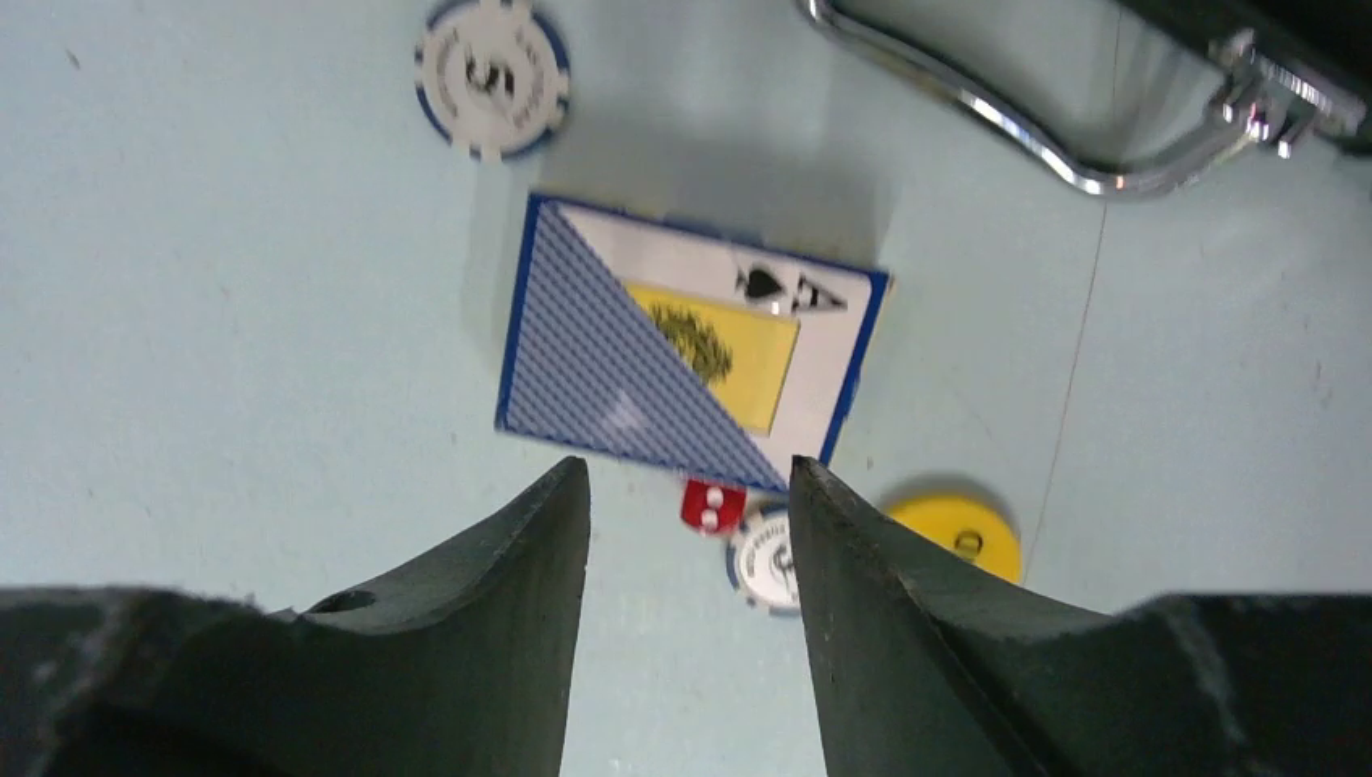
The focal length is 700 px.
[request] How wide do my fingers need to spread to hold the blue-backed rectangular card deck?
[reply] About 6.2 centimeters.
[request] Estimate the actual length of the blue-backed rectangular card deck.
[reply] About 9.0 centimeters.
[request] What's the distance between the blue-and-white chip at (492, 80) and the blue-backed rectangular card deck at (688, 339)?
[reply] About 8.3 centimeters.
